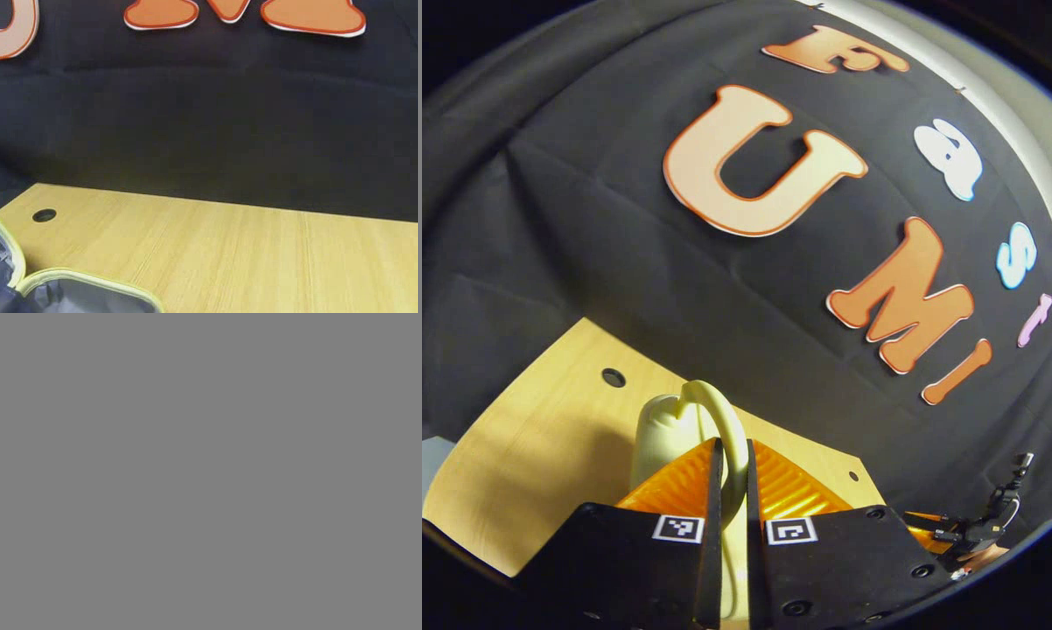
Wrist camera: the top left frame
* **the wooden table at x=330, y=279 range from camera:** 45.1 centimetres
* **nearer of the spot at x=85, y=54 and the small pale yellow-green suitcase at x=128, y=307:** the small pale yellow-green suitcase at x=128, y=307
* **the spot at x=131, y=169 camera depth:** 65.0 centimetres
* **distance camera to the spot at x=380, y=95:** 46.3 centimetres
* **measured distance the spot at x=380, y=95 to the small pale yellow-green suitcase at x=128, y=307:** 50.7 centimetres
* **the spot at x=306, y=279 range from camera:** 45.4 centimetres
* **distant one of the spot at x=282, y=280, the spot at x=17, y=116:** the spot at x=17, y=116
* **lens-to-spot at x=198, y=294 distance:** 42.6 centimetres
